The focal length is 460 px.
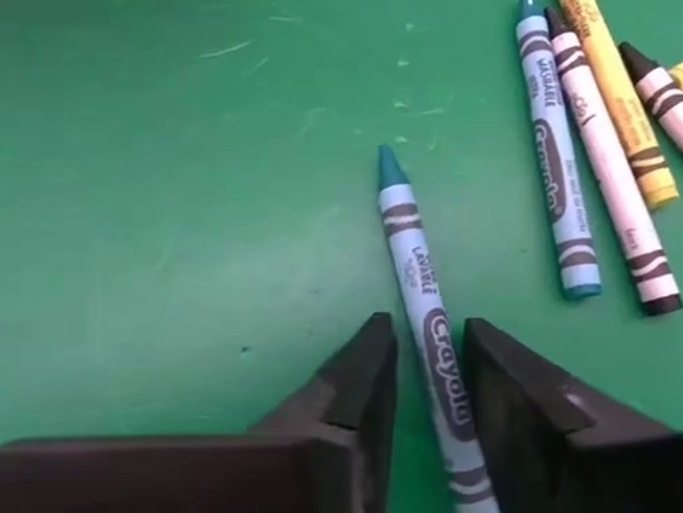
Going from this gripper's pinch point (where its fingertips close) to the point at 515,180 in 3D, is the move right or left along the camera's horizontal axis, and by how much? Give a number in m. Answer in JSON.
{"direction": "right", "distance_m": 0.021}

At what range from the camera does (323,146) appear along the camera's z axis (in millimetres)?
110

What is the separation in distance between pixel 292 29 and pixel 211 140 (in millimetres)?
35

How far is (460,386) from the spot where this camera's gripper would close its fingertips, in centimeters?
1.5

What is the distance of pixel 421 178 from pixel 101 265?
2.90 inches

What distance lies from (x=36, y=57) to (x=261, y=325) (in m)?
0.083

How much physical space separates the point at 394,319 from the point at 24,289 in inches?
3.12

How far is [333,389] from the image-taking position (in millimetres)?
70

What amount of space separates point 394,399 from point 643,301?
0.205 ft

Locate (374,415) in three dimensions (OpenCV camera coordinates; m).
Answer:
(0.005, 0.023, 0.066)

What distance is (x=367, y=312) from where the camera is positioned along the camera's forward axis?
102 millimetres

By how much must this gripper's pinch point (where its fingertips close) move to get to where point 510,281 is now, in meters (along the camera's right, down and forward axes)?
(0.018, -0.014, -0.005)

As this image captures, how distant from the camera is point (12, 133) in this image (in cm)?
11.1

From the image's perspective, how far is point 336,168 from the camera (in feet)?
0.356

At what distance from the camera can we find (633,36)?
0.117 m

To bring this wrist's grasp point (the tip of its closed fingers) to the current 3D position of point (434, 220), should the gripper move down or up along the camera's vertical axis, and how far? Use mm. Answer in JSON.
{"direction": "up", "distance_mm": 29}

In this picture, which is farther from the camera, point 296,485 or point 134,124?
point 134,124

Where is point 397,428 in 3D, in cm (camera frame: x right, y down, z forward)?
(1.2, 3.7, 9.8)

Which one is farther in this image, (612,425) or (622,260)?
(622,260)

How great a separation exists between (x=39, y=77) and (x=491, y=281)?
0.115 metres

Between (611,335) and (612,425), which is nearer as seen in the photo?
(612,425)

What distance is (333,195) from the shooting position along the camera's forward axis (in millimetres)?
107

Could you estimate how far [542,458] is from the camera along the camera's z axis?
0.199ft

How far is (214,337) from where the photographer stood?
0.102 metres

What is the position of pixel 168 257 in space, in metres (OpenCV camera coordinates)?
(-0.038, 0.000, 0.105)
